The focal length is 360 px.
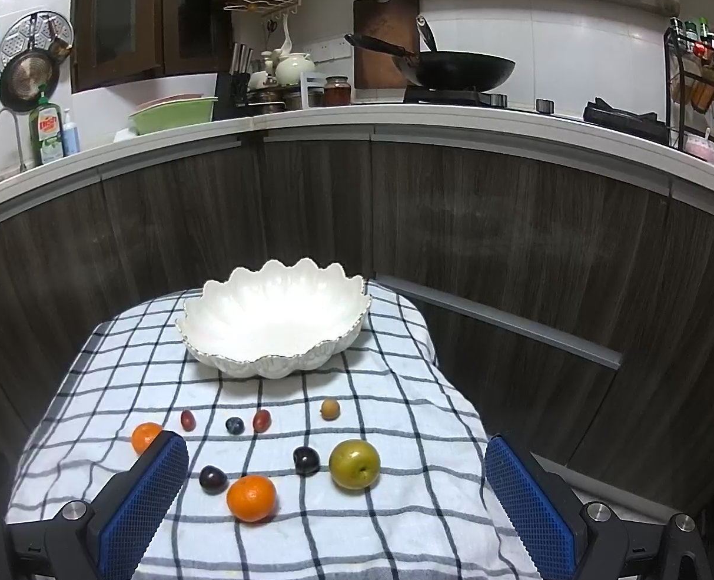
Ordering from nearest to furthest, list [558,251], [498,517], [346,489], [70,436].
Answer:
1. [498,517]
2. [346,489]
3. [70,436]
4. [558,251]

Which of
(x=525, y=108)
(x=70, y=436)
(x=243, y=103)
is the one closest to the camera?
(x=70, y=436)

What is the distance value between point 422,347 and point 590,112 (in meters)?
0.622

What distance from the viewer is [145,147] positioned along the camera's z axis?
0.661 metres

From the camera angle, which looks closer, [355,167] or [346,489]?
[346,489]

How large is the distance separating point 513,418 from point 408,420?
0.510m

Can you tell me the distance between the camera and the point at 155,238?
2.512 ft

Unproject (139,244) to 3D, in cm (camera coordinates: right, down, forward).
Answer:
(-50.1, -11.8, 73.3)

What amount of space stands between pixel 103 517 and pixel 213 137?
0.932m

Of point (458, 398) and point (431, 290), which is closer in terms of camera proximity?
point (458, 398)

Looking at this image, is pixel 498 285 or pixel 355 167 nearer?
pixel 498 285

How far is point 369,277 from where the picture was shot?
874 mm

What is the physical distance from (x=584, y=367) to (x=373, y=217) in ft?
1.799

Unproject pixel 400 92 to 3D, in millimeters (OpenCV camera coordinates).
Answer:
(162, -707, 1156)

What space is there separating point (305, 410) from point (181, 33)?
62.46 inches

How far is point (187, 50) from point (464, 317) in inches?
58.69

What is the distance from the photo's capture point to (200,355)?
41.7cm

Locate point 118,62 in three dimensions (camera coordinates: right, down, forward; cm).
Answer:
(-82.7, -85.2, 90.1)

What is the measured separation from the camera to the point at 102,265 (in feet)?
2.181

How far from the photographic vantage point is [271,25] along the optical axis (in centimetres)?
123.2

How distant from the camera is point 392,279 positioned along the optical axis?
0.834 meters

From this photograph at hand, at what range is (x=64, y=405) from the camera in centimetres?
37.9

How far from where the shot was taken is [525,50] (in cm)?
85.8
